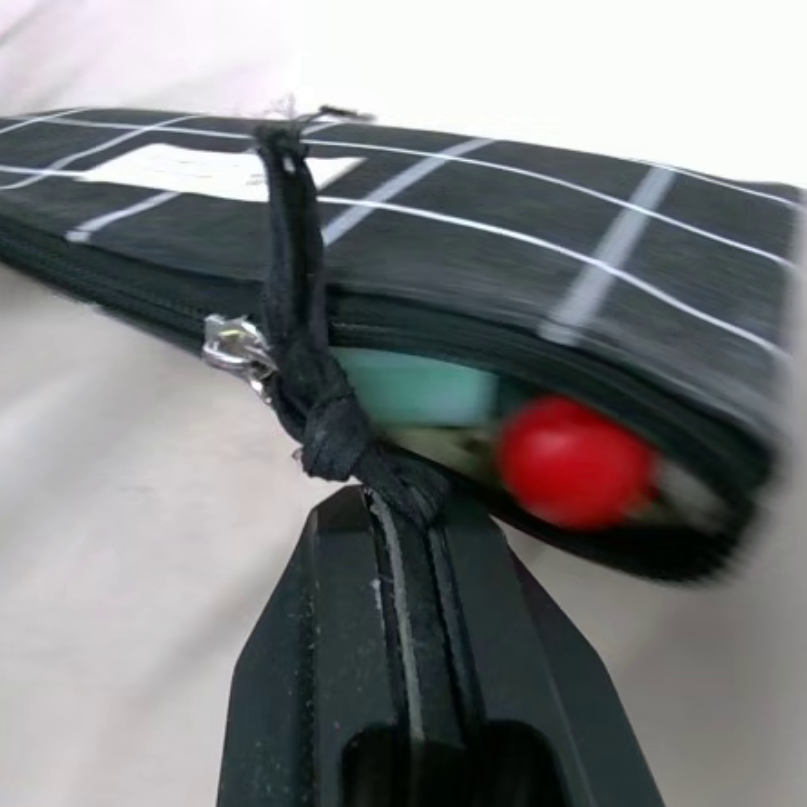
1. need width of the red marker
18 millimetres
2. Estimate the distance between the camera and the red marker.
80 millimetres
